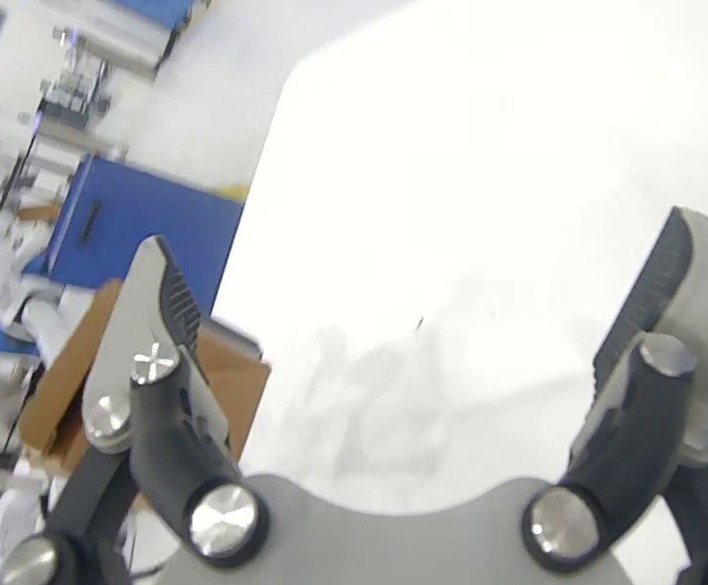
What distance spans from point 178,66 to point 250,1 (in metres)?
1.863

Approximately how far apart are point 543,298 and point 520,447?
10.0cm

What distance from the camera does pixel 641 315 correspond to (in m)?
0.084

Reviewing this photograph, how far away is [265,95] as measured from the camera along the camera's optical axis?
9.271ft

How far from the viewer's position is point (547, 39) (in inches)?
14.10

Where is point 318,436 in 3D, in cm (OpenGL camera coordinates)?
(-3.0, -13.9, -49.1)

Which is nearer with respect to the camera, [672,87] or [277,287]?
[672,87]

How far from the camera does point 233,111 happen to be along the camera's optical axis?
326.4 cm

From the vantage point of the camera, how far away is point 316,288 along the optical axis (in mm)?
555

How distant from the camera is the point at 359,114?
57.2cm

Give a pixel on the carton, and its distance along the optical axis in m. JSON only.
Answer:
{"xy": [58, 388], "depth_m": 0.222}

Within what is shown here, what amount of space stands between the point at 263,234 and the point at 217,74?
384.4 cm

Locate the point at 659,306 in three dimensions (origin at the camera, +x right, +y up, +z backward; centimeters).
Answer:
(5.4, -0.3, -7.9)

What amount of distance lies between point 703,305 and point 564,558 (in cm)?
4.9

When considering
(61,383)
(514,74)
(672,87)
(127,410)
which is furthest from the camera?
(514,74)

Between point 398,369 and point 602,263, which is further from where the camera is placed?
point 398,369

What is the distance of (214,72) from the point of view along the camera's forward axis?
3.984 m

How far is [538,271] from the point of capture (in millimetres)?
329
